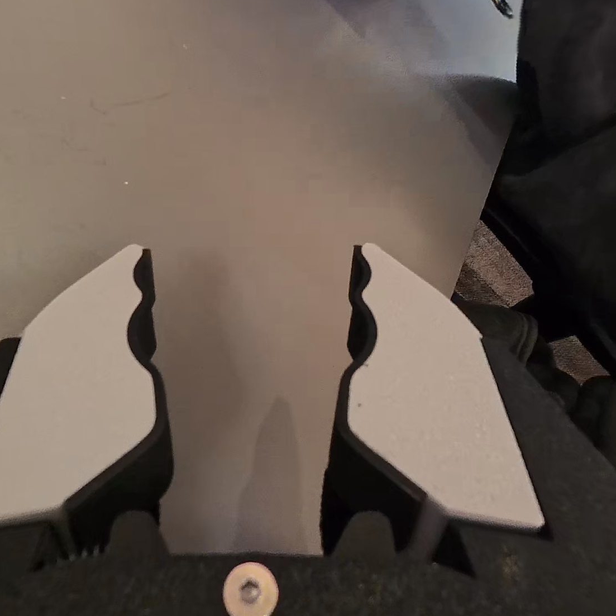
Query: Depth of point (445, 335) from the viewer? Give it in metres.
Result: Around 0.09 meters.
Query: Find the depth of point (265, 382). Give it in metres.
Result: Looks like 0.20 meters.
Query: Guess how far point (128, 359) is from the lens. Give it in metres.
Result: Depth: 0.08 meters.
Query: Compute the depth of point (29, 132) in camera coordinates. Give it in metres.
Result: It's 0.17 meters away.
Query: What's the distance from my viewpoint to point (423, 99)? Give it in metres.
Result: Looks like 0.35 meters.
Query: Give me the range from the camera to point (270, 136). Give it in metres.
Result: The depth is 0.25 meters.
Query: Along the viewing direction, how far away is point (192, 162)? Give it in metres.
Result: It's roughly 0.21 meters from the lens.
